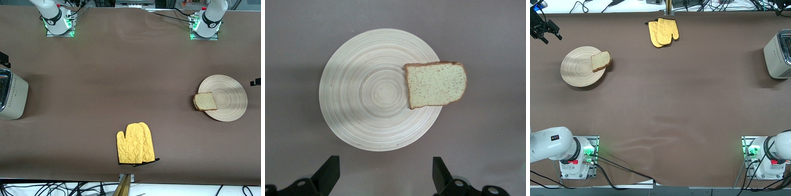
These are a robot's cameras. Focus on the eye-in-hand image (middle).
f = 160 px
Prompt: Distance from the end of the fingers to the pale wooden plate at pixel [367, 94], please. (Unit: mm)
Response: Around 241 mm

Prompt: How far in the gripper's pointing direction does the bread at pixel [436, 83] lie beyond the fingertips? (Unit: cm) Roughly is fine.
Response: Around 22 cm

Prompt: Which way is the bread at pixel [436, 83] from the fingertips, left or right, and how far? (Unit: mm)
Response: 105 mm right

